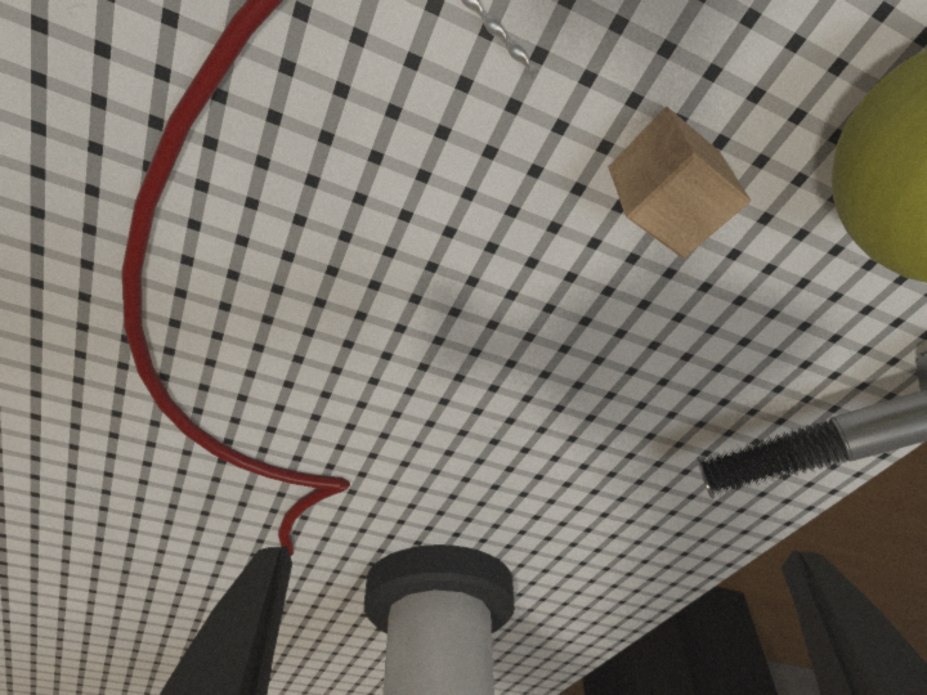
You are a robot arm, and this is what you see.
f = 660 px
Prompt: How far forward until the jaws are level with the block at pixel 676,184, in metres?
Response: roughly 0.102 m

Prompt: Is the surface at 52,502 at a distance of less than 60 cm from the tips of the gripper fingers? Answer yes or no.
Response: yes

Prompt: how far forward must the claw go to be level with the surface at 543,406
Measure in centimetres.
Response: roughly 13.5 cm

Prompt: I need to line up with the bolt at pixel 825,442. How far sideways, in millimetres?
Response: 135 mm to the right

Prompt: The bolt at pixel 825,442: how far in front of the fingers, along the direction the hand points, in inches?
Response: roughly 4.2 in

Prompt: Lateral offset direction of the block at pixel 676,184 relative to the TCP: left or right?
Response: right

